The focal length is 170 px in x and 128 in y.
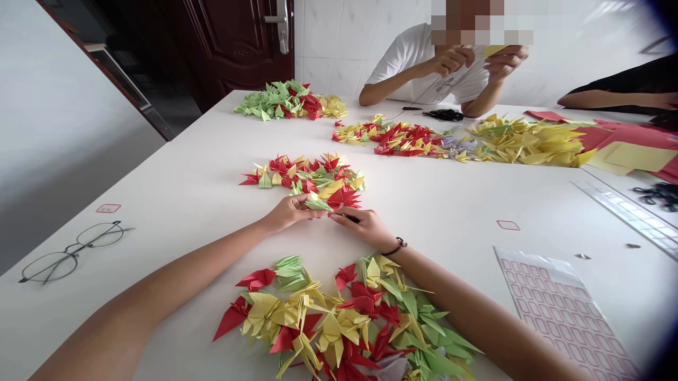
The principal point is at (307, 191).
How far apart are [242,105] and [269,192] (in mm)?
562

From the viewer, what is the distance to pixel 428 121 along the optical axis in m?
0.682

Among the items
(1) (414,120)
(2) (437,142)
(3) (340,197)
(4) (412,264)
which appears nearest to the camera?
(4) (412,264)

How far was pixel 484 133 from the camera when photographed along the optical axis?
2.015 feet

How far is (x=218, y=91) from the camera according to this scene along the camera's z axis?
154.5cm

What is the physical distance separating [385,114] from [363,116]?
9.1 cm

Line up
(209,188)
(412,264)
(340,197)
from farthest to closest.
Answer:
(209,188) > (340,197) > (412,264)

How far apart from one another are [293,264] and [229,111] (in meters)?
0.753

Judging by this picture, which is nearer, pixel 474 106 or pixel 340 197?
pixel 340 197

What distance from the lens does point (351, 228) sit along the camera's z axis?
0.274 meters

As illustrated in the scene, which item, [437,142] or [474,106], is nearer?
[437,142]

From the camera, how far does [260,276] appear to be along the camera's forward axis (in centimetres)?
25.0

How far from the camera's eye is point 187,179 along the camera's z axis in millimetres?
401

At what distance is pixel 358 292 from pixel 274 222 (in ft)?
0.595

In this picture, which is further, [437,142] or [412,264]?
[437,142]

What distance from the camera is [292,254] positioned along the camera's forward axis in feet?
0.933

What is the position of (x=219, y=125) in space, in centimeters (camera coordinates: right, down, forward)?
(-31.0, -30.8, 59.0)

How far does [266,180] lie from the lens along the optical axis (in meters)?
0.386

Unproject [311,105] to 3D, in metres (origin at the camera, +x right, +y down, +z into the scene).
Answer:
(0.017, -0.425, 0.628)

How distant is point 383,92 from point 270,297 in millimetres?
899

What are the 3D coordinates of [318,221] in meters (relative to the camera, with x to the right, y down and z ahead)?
(0.023, 0.079, 0.332)

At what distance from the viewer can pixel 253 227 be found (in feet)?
0.891

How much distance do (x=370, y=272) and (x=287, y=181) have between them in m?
0.269
